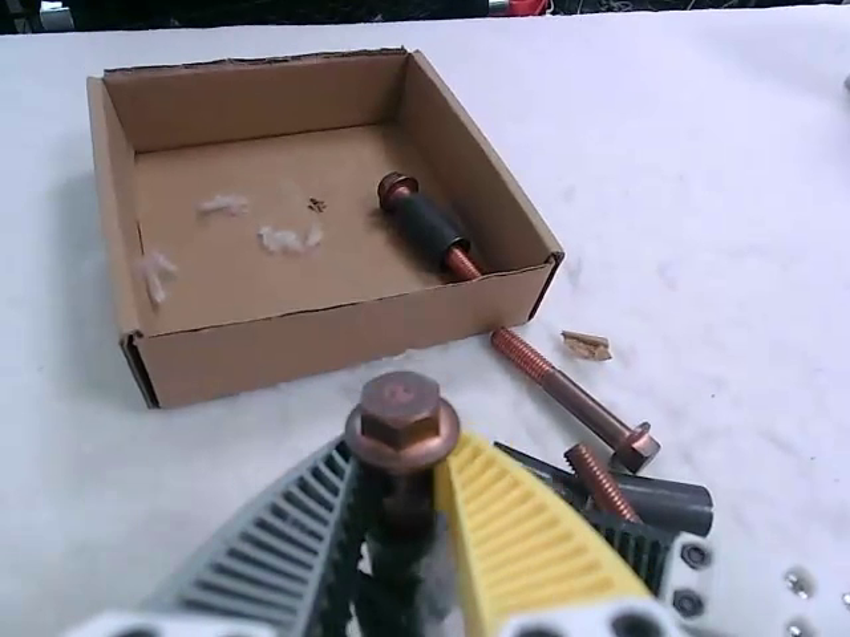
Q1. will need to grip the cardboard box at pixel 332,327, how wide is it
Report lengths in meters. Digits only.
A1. 0.159

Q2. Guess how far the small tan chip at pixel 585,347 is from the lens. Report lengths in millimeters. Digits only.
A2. 251

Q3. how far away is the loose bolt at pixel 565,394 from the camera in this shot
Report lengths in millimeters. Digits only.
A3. 230

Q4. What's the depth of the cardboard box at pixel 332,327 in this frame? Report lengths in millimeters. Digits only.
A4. 220

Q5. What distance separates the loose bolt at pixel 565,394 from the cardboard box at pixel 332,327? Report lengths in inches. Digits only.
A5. 3.6

